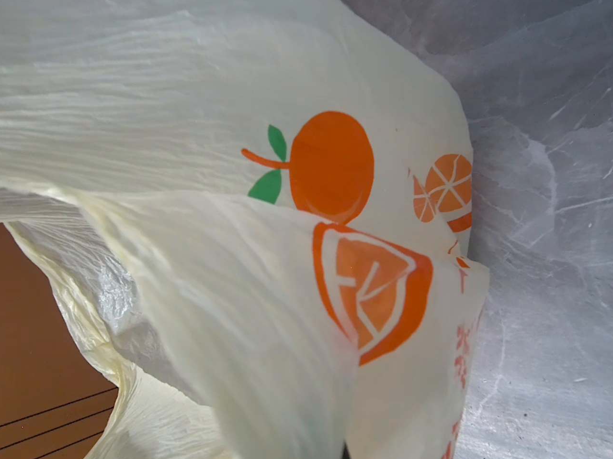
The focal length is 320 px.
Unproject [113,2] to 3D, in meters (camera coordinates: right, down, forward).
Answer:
(-0.050, -0.055, 0.088)

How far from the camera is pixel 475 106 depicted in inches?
10.51

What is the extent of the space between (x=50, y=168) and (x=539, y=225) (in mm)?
282

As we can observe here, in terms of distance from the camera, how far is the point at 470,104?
270 millimetres

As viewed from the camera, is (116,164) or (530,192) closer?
(116,164)

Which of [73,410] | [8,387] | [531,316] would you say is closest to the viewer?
[531,316]

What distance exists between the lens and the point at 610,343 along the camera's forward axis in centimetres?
20.5

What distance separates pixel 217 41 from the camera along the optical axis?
0.327ft

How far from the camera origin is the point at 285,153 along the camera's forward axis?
0.366 ft

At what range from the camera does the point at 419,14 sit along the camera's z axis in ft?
0.992

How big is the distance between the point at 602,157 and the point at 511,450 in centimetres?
21.5

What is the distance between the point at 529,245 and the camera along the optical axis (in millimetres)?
238

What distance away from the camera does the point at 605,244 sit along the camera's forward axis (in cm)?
20.8

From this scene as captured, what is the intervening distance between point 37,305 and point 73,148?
72.4 cm

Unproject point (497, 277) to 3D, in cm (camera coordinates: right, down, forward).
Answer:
(15.5, 3.6, 25.3)

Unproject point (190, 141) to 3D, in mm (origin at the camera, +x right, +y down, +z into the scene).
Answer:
(-33, -23, 95)

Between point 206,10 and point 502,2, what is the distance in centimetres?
26.5

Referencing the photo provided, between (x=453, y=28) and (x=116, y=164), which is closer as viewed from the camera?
(x=116, y=164)

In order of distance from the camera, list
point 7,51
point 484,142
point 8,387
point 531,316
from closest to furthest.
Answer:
1. point 7,51
2. point 531,316
3. point 484,142
4. point 8,387

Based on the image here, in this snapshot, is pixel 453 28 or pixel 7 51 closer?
pixel 7 51

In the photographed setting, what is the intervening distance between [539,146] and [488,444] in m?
0.226

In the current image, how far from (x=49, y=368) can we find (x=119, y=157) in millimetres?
745

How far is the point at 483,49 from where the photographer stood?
26.3 centimetres
